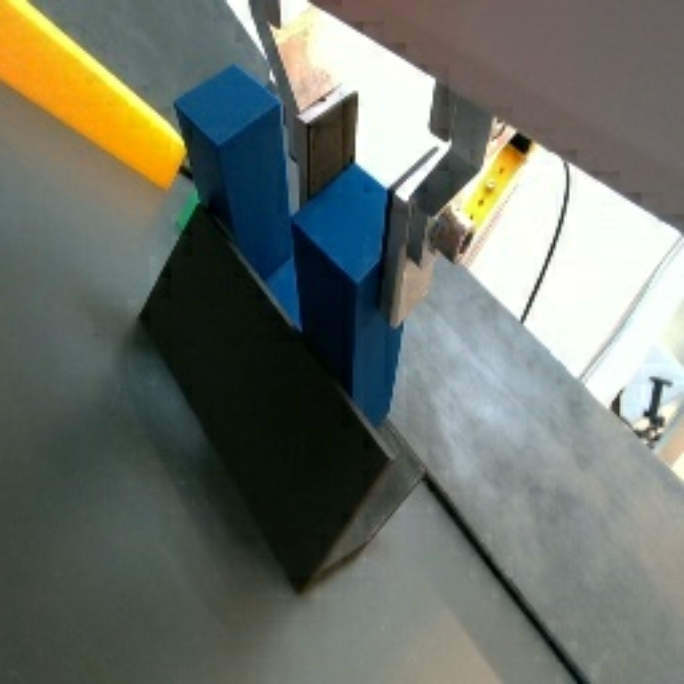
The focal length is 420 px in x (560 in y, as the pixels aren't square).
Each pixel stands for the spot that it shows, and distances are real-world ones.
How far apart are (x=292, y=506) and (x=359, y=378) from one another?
0.136 feet

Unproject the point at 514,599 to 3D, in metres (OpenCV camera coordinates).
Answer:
(0.140, 0.148, 0.322)

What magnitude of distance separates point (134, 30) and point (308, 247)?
416 millimetres

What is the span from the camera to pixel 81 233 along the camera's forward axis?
0.204m

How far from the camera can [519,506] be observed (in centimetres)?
35.2

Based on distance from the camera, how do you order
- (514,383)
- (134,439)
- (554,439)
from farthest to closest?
(514,383)
(554,439)
(134,439)

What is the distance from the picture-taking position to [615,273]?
1.599 ft

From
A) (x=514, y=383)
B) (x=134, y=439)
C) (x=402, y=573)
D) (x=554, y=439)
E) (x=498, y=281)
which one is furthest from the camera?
(x=498, y=281)

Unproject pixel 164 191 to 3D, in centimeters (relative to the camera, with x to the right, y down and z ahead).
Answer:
(-15.5, -10.5, 38.0)

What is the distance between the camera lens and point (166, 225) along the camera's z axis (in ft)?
1.036

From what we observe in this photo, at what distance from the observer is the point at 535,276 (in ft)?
1.756

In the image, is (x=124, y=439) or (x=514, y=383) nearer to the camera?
(x=124, y=439)

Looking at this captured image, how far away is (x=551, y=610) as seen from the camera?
31.3cm

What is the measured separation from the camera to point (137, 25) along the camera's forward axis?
42.9cm

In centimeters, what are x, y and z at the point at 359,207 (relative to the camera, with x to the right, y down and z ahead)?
(0.8, -3.3, 13.5)

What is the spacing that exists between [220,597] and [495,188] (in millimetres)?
523

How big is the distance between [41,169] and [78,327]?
111 millimetres

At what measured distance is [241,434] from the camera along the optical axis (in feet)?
0.525

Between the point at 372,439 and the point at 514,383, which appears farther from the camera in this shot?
the point at 514,383

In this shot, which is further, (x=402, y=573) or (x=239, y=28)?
(x=239, y=28)

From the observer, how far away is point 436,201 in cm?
10.5

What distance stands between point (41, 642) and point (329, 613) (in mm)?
93

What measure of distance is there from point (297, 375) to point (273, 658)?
6.8cm
